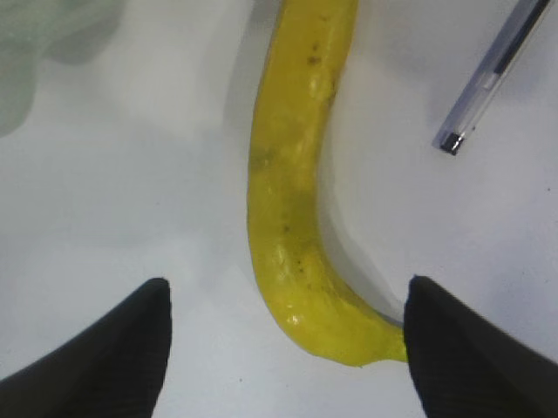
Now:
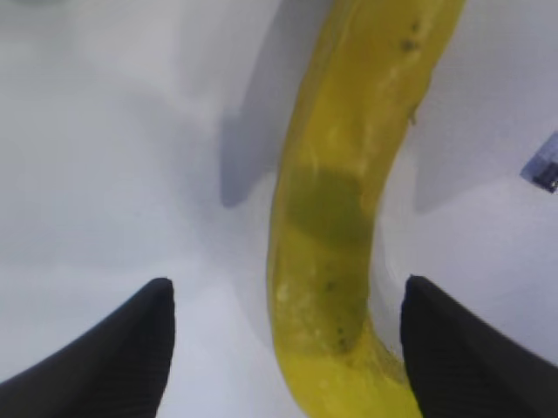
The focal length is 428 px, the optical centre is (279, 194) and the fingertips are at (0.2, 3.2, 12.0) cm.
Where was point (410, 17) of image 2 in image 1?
[311, 41]
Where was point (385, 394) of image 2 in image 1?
[342, 312]
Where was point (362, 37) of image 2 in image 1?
[283, 59]
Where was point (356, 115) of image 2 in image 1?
[287, 109]
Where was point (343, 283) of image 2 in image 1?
[296, 225]
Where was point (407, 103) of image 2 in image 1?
[320, 97]
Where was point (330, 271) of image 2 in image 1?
[286, 218]
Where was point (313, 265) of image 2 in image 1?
[273, 218]
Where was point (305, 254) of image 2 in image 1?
[267, 208]
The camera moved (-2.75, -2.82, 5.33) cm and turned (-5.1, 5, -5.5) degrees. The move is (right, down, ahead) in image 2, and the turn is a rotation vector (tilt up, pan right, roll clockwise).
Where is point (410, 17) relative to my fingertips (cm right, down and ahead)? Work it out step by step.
In image 1: (311, 41)
Lens distortion: small
With the camera's turn undone = (311, 41) rotated by (5.1, -5, 5.5) degrees = (291, -1)
Shift in x = 291 - 410 = -119 px
Pixels from centre = 291 - 279 = 12 px
Depth = (focal length · move right - pixels from centre · move ahead) / shift = (428 · (-2.75) - 12 · 5.33) / (-119) = (-1177 - 63.96) / (-119) = -1240.96 / (-119) = 10.4 cm
Right of the camera = (x - centre x) · depth / focal length = (410 - 279) · 10.4 / 428 = 3.2 cm
Down from the camera = (y - centre y) · depth / focal length = (17 - 194) · 10.4 / 428 = -4.3 cm
From the fingertips = (right, down, depth) - fingertips = (3.2, -4.3, 10.4) - (0.2, 3.2, 12.0) = (3.0, -7.5, -1.6) cm
Between the fingers? no
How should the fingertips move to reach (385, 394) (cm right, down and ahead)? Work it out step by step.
In image 1: (342, 312)
Lens distortion: small
With the camera's turn undone = (342, 312) rotated by (5.1, -5, 5.5) degrees = (294, 275)
Shift in y = 275 - 394 = -119 px
Pixels from centre = 275 - 194 = 81 px
Depth = (focal length · move down - pixels from centre · move ahead) / shift = (428 · (-2.82) - 81 · 5.33) / (-119) = (-1206.96 - 431.73) / (-119) = -1638.69 / (-119) = 13.8 cm
Right of the camera = (x - centre x) · depth / focal length = (385 - 279) · 13.8 / 428 = 3.4 cm
Down from the camera = (y - centre y) · depth / focal length = (394 - 194) · 13.8 / 428 = 6.4 cm
From the fingertips = (right, down, depth) - fingertips = (3.4, 6.4, 13.8) - (0.2, 3.2, 12.0) = (3.2, 3.2, 1.8) cm
Between the fingers? no
